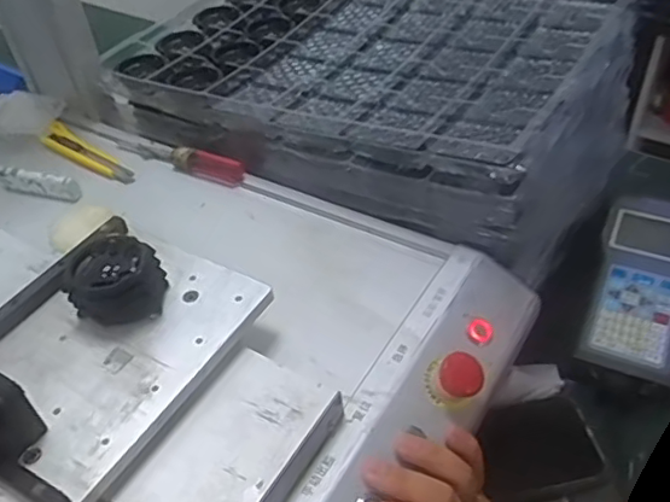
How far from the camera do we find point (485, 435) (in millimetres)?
541

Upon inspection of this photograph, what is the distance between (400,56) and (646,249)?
29.9 centimetres

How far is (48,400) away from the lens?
0.398m

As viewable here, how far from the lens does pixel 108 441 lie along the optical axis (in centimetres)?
37.4

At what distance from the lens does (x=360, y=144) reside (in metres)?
0.526

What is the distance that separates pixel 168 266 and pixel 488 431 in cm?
28.2

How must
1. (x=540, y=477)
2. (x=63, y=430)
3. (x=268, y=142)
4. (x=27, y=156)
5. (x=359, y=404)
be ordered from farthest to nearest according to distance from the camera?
1. (x=27, y=156)
2. (x=268, y=142)
3. (x=540, y=477)
4. (x=359, y=404)
5. (x=63, y=430)

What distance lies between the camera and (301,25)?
0.682 metres

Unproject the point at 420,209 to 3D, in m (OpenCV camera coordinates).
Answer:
(0.066, -0.032, 0.521)

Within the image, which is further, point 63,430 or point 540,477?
point 540,477

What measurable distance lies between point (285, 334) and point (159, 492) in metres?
0.138

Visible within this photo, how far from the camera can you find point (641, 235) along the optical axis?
65.8cm

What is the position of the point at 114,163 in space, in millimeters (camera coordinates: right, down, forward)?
(-201, -80, 622)

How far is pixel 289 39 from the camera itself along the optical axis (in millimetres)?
669

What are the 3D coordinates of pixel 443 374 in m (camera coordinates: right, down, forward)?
(0.070, 0.080, 0.437)

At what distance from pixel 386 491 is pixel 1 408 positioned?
212 mm

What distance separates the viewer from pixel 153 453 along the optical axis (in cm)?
38.2

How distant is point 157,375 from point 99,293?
6.4 cm

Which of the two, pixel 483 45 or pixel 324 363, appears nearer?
pixel 324 363

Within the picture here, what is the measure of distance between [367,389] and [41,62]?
1.559ft

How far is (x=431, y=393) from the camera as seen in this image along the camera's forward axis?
0.437 metres

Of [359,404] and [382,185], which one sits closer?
[359,404]

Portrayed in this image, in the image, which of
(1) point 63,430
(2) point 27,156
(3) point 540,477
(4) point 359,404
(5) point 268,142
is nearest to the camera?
(1) point 63,430
